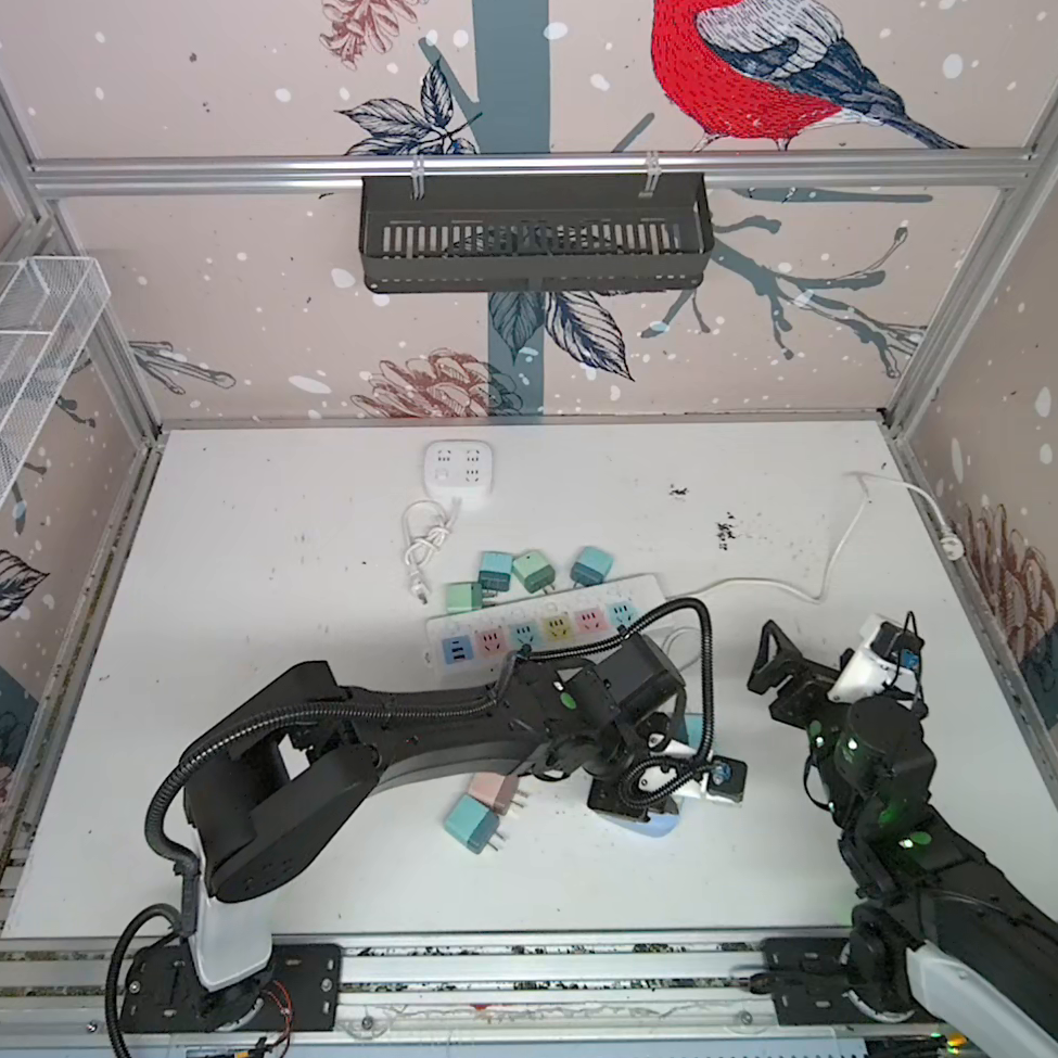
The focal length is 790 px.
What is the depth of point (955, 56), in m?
0.871
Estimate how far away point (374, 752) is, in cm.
48.4
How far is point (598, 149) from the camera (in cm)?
96.0
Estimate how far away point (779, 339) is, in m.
1.171
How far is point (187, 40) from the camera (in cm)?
85.9
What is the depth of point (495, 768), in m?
0.593
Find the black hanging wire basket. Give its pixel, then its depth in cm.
(421, 234), 95.8 cm
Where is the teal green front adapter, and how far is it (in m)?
(479, 827), 0.822 m
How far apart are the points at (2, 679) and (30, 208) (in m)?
0.566
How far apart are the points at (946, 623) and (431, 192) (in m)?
0.842
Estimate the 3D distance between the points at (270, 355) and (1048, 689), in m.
1.124
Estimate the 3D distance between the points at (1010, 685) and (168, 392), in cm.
125.6
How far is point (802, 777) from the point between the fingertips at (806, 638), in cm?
14.5
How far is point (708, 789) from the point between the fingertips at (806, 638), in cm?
23.7
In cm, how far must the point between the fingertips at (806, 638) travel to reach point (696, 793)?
23.9
